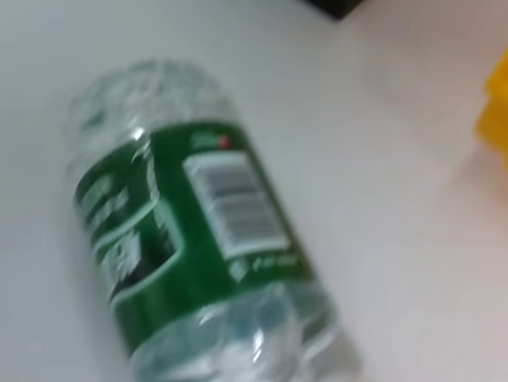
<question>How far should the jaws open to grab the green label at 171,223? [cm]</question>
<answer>5.4 centimetres</answer>
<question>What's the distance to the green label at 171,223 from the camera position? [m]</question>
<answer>0.233 metres</answer>
